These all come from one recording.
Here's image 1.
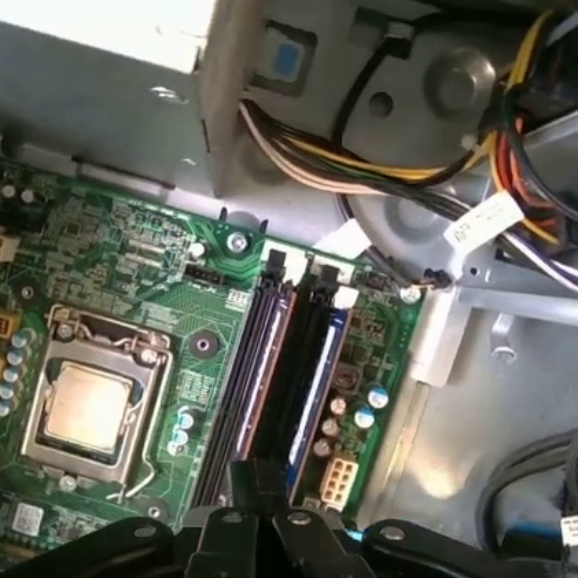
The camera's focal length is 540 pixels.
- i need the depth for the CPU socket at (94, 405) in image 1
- 22.1 centimeters
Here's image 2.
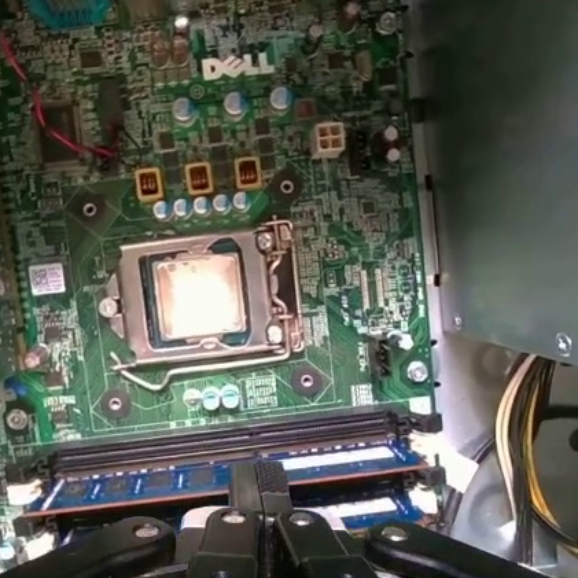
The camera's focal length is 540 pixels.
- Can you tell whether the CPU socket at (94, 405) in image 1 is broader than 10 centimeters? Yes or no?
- No
